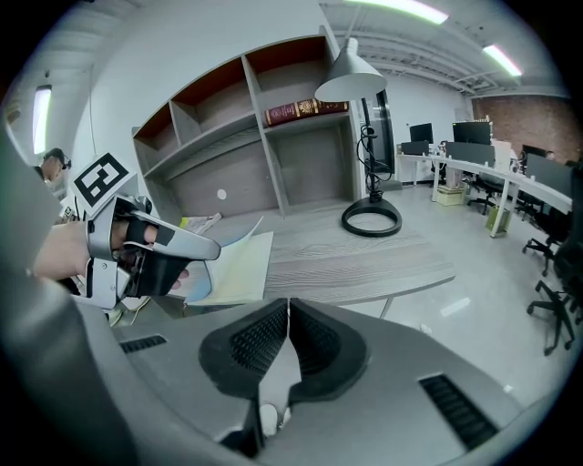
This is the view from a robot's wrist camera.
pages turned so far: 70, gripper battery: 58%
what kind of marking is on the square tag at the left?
a black and white blocky pattern
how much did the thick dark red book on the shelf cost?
i can't tell the book's price from a photo.
Guess how far pixel (240, 114) is from the lens. Report lengths in cm. Round it.
Looks like 42 centimetres.
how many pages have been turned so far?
70 pages
Which has the larger distance to the camera, the spot at (239, 264) or pixel (210, 315)?
The spot at (239, 264) sits farther back.
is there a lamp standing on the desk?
yes, there's a lamp with a round base on the desk.
